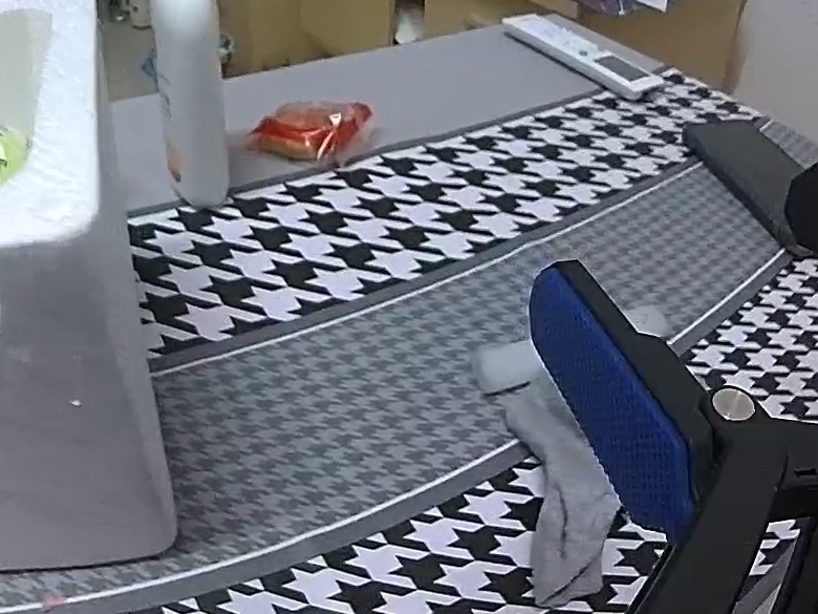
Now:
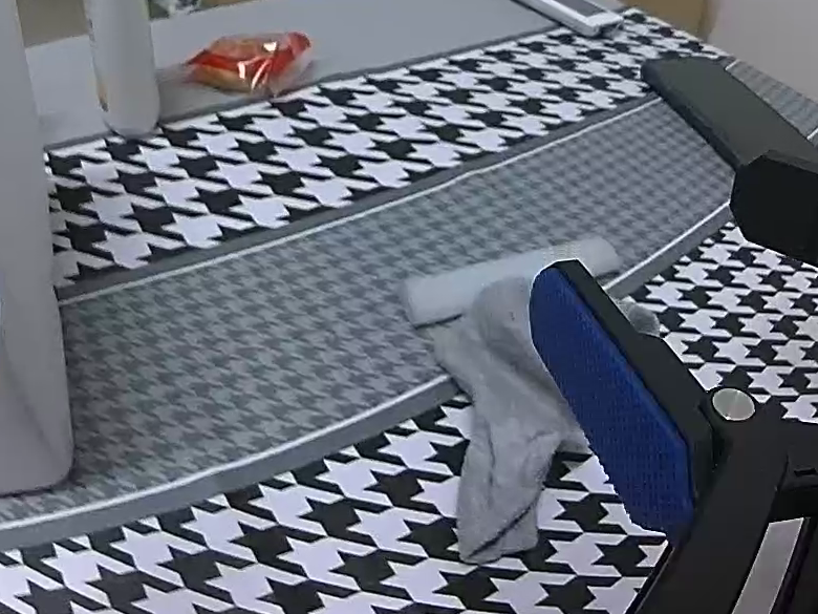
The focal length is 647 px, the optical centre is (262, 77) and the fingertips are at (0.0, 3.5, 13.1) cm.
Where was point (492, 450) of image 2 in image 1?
[564, 509]
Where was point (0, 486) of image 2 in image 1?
[107, 555]
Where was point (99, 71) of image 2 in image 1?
[171, 143]
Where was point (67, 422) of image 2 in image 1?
[170, 493]
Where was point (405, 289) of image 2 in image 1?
[477, 359]
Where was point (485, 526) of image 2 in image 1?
[558, 575]
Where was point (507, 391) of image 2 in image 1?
[575, 455]
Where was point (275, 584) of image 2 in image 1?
out of view
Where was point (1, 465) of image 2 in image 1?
[108, 535]
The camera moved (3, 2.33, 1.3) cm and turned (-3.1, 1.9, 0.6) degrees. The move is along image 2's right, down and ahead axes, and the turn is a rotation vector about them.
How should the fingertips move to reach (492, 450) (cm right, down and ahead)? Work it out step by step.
Same point in image 1: (564, 509)
Lens distortion: too large to triangulate
Depth ≈ 17.2 cm
Right of the camera ≈ 7.3 cm
Down from the camera ≈ 11.9 cm
Offset = (right, down, depth) − fingertips = (7.3, 11.9, 17.2) − (0.0, 3.5, 13.1) = (7.3, 8.4, 4.1) cm
Would closing now pinch that exact spot? no
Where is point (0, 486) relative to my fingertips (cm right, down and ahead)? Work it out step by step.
Same point in image 1: (107, 555)
Lens distortion: too large to triangulate
Depth ≈ 17.5 cm
Right of the camera ≈ -8.9 cm
Down from the camera ≈ 13.9 cm
Offset = (right, down, depth) − fingertips = (-8.9, 13.9, 17.5) − (0.0, 3.5, 13.1) = (-8.9, 10.4, 4.4) cm
Would closing now pinch that exact spot? no
